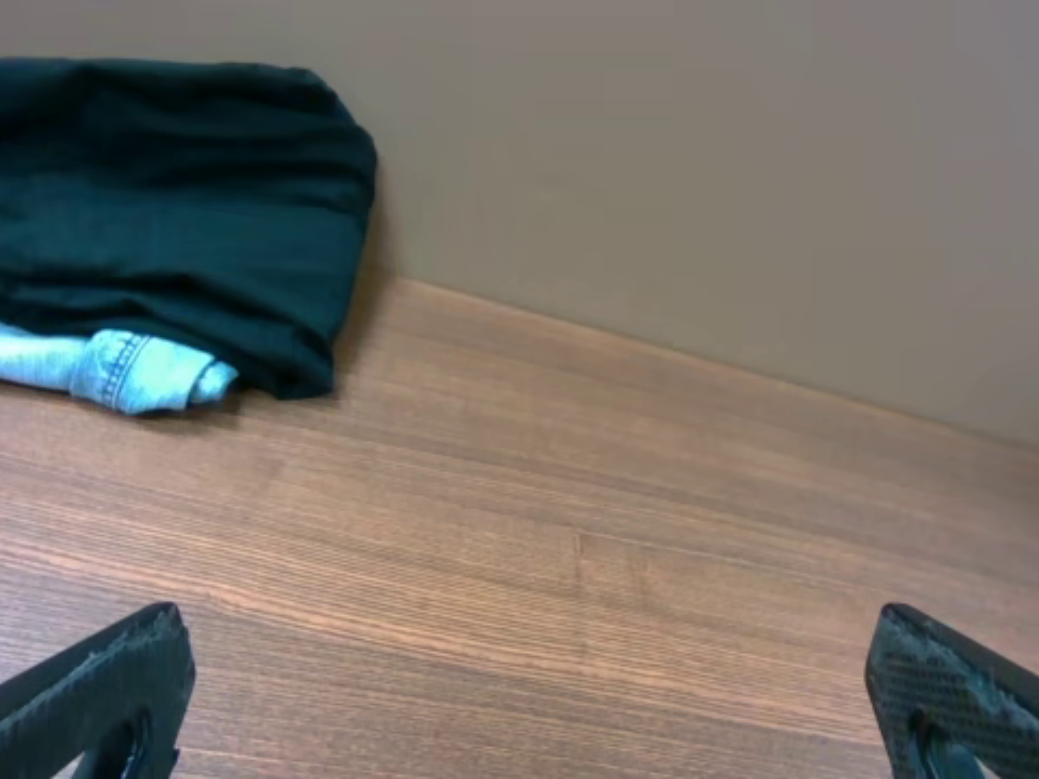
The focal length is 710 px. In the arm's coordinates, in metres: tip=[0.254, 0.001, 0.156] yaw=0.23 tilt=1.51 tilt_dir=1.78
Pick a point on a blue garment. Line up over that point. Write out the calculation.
Blue garment: pixel (124, 368)
Where the gripper would land: below the image
Offset right in the image ≈ -0.174 m
Offset up in the image ≈ 0.246 m
Image right, in the arm's axes = (cos(yaw), sin(yaw)) = (cos(0.23), sin(0.23)) = (0.974, 0.228)
Image up, in the arm's axes = (-sin(yaw), cos(yaw)) = (-0.228, 0.974)
Move = offset right × image right + offset up × image up = -0.174 × (0.974, 0.228) + 0.246 × (-0.228, 0.974) = (-0.226, 0.200) m
Target = tip + move = (0.254, 0.001) + (-0.226, 0.200) = (0.028, 0.201) m
Length of the move = √((-0.226)² + 0.200²) = 0.302 m
Already lined up (within 0.02 m)? 0.302 ≥ 0.02, so no
